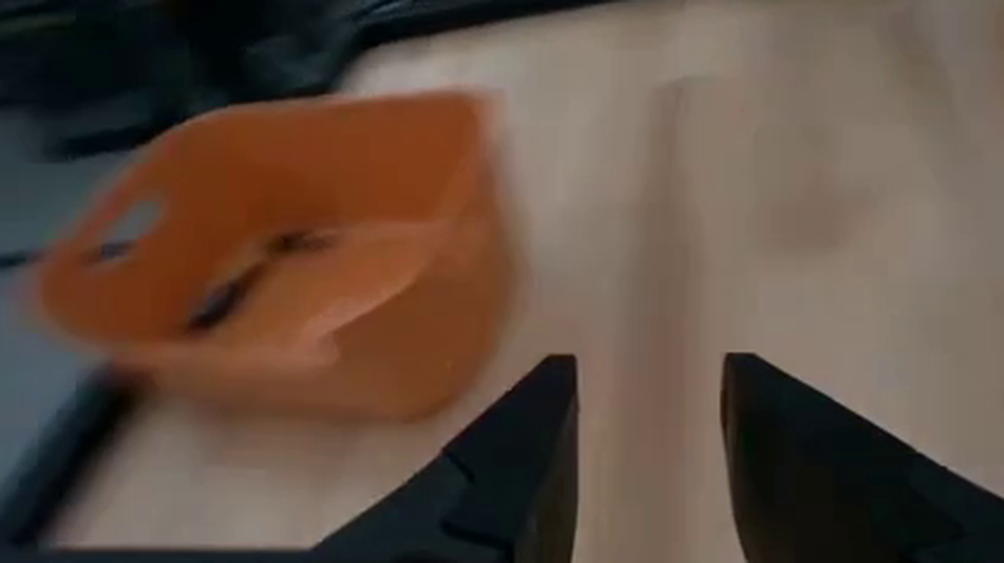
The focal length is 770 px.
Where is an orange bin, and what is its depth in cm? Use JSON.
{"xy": [356, 334], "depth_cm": 27.1}
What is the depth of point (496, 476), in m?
0.070
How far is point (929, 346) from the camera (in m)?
0.283
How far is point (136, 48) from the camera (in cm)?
246.9
